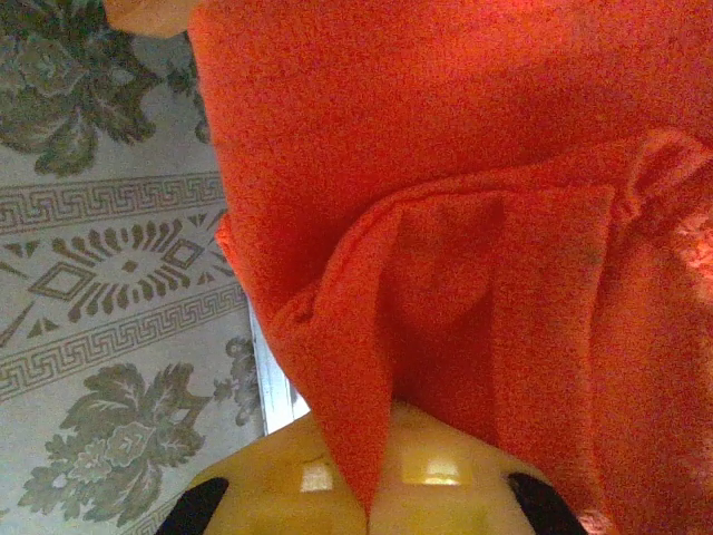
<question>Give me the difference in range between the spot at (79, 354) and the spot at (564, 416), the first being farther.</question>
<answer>6.6 centimeters</answer>
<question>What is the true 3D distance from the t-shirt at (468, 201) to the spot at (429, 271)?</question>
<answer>1.6 centimeters</answer>
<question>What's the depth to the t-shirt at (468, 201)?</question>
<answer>8.4 centimeters</answer>
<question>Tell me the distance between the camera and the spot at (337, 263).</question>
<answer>8.2 centimeters</answer>
